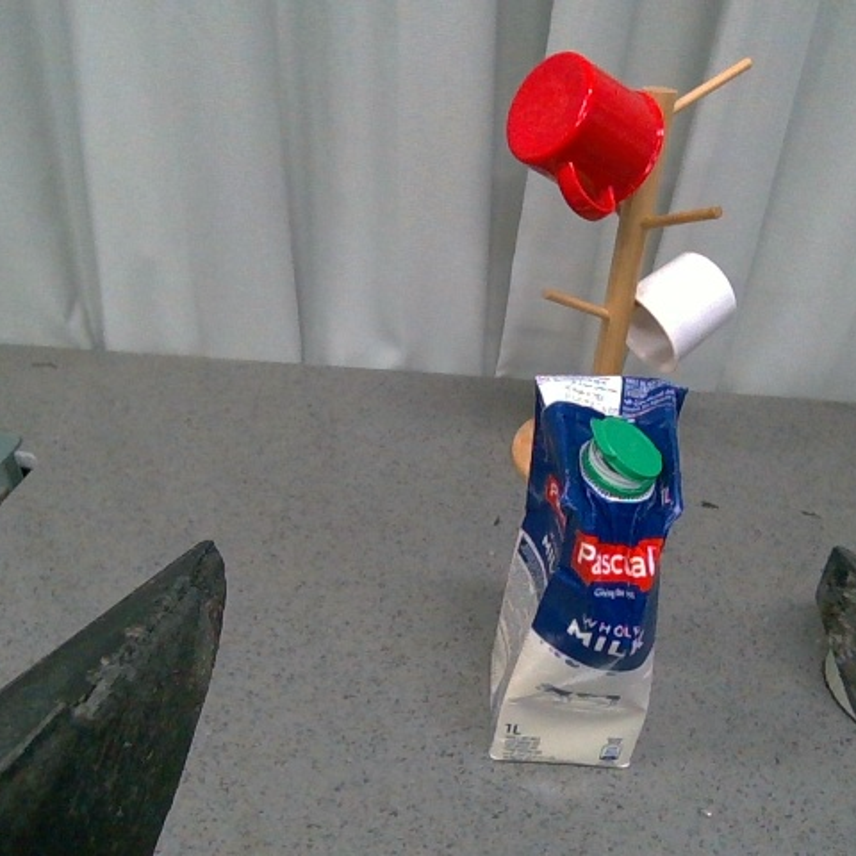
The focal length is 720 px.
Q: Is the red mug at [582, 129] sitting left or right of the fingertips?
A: For the red mug at [582, 129], it's right.
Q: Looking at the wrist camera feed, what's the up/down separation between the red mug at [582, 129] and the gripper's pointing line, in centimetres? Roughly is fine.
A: Go 2 cm up.
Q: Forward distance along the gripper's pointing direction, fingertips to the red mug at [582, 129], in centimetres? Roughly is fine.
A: About 35 cm, forward only.
